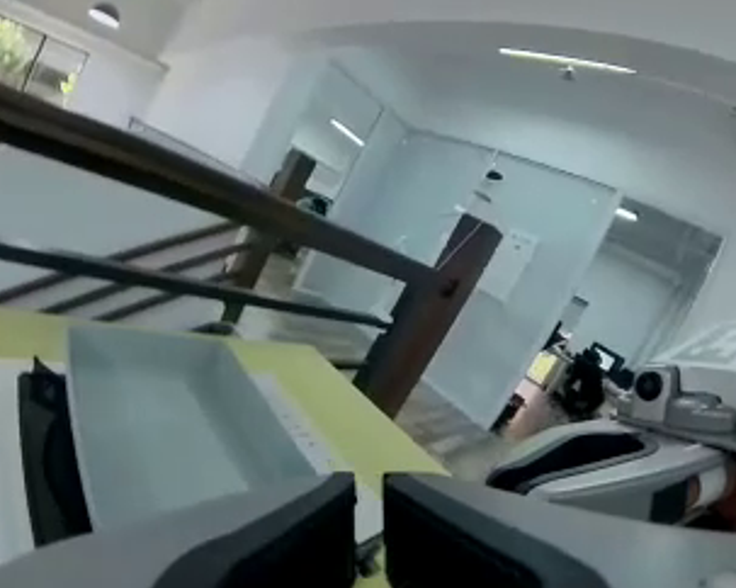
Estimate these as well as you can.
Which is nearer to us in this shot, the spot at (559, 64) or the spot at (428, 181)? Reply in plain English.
The nearer one is the spot at (559, 64).

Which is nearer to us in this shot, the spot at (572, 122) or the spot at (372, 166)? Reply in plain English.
The nearer one is the spot at (572, 122).

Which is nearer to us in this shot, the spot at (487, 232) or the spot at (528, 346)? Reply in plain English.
The nearer one is the spot at (487, 232).

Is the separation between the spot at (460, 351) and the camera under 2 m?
No

